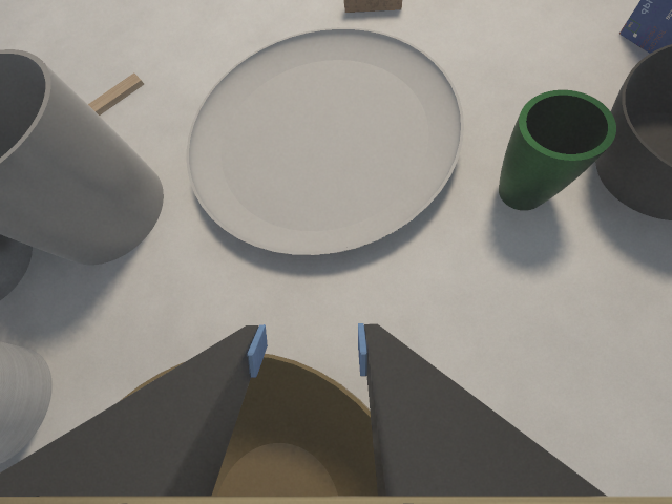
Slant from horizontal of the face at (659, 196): 76 deg
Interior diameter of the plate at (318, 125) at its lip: 206 mm
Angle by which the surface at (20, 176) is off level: 90 deg
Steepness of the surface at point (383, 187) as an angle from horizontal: 0 deg
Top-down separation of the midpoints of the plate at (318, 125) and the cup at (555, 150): 151 mm
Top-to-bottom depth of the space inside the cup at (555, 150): 59 mm
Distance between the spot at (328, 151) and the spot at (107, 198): 154 mm
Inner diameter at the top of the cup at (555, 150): 38 mm
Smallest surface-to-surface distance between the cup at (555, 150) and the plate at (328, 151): 28 mm
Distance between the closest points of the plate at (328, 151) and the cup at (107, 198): 29 mm
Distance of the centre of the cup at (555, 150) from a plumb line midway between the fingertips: 163 mm
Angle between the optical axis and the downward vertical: 23 deg
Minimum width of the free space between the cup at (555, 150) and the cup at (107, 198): 243 mm
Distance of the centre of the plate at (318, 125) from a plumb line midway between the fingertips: 173 mm
